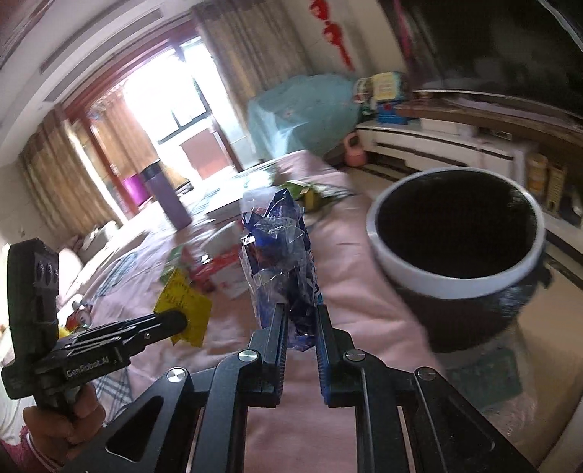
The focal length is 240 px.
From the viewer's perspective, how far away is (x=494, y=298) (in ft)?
0.413

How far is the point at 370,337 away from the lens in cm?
16.0

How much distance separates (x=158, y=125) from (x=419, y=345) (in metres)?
4.163

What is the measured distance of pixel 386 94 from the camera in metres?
1.178

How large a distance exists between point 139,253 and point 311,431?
671 millimetres

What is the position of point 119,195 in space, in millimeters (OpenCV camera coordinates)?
(-1983, -504, 2168)

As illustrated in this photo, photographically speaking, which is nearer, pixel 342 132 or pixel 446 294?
pixel 446 294

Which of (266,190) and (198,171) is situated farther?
(198,171)

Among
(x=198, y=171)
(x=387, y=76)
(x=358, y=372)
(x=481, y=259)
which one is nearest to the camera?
(x=358, y=372)

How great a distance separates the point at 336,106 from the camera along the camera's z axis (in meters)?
1.491

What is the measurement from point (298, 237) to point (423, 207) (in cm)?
23.5

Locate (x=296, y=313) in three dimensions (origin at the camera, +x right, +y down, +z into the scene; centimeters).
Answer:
(0.2, 3.9, 11.5)

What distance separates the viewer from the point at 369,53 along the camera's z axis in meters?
1.315

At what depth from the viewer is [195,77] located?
6.370 ft

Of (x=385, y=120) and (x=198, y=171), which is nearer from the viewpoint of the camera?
(x=385, y=120)

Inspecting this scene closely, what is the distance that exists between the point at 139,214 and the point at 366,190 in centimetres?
207.5

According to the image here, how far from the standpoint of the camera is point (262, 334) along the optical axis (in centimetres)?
9.1

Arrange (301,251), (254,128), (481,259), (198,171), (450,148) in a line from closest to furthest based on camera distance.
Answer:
(301,251), (481,259), (450,148), (254,128), (198,171)

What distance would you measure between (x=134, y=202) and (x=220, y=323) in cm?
274.0

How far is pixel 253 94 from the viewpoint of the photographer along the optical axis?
210.7 cm

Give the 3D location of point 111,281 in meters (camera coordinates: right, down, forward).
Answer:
(-0.517, 0.120, 0.522)

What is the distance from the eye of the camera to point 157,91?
266.4cm

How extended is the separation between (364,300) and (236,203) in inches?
13.89
